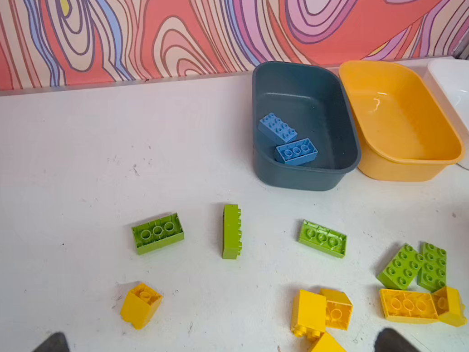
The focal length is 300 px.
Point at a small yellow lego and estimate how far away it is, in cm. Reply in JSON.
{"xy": [142, 304], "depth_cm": 34.5}
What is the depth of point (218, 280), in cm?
39.8
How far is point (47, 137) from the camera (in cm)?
51.5
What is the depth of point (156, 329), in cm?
35.9
